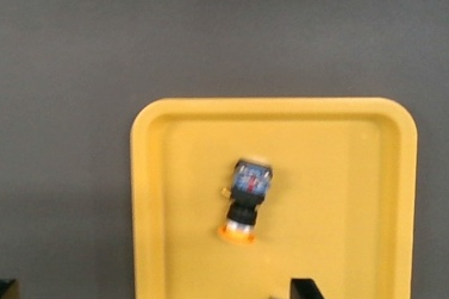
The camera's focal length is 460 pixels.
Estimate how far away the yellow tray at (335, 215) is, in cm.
44.7
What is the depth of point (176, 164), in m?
0.477
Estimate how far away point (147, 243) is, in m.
0.464
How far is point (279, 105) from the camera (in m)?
0.439
